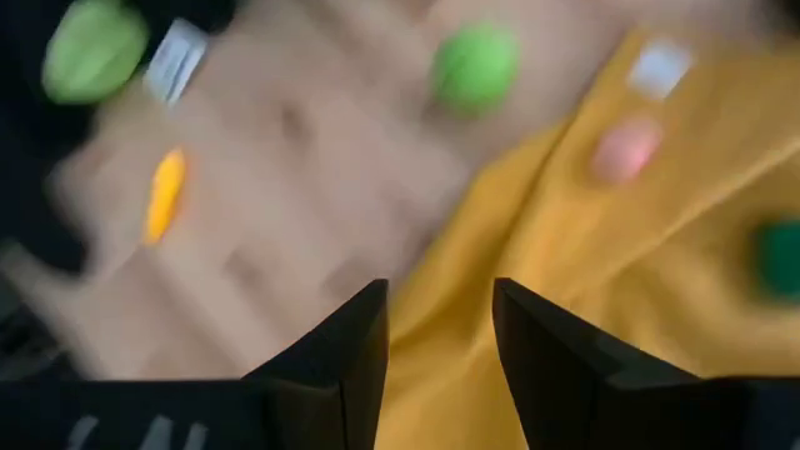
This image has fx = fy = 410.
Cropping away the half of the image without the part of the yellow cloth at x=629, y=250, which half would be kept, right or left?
right
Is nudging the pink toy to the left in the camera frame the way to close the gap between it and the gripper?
yes
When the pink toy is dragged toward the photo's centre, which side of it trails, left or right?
right
